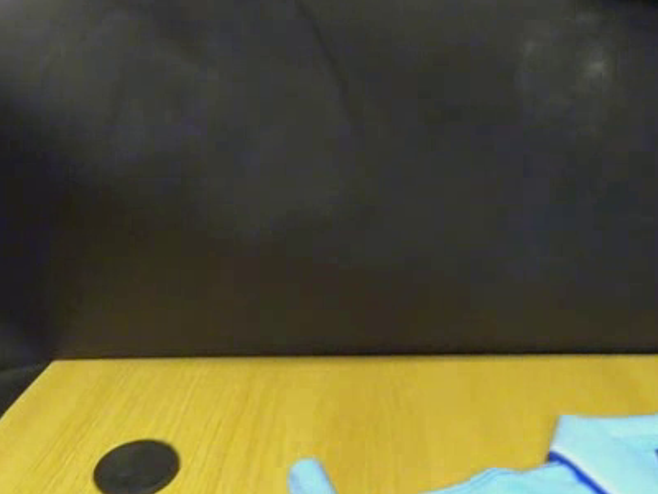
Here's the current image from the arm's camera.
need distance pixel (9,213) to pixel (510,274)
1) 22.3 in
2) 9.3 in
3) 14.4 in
3) 14.4 in
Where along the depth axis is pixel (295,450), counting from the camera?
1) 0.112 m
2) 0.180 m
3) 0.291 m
3) 0.291 m
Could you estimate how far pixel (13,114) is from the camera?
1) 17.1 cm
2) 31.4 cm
2) 31.4 cm
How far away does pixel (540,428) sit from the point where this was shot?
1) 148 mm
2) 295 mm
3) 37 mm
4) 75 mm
2) 295 mm
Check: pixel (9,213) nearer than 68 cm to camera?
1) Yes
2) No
1) Yes
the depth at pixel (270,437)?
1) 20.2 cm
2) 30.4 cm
2) 30.4 cm
